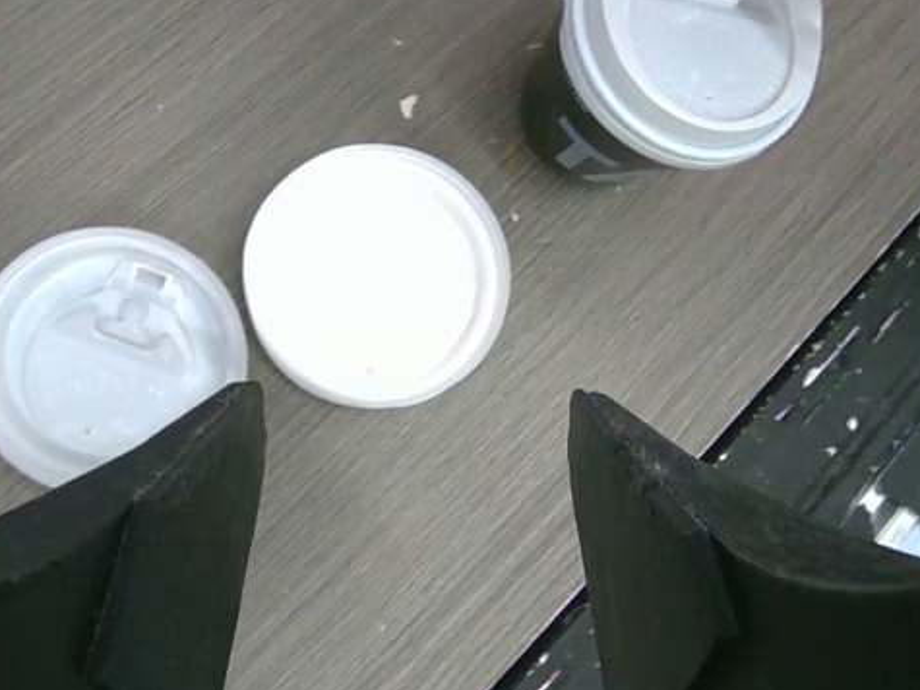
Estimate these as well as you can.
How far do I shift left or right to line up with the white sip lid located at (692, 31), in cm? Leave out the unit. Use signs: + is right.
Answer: 8.6
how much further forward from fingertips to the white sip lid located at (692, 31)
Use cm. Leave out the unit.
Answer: 15.2
